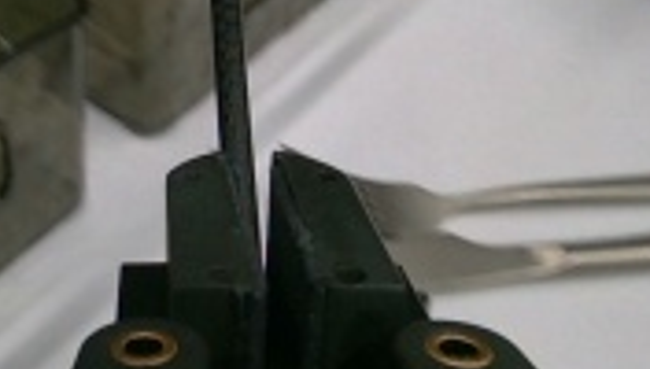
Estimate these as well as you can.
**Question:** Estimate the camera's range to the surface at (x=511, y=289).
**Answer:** Somewhere near 26.5 cm.

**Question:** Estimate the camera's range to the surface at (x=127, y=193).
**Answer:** Somewhere near 25.9 cm.

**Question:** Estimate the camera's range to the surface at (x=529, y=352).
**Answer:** Somewhere near 25.1 cm.

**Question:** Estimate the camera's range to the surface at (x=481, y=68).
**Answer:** Somewhere near 33.8 cm.

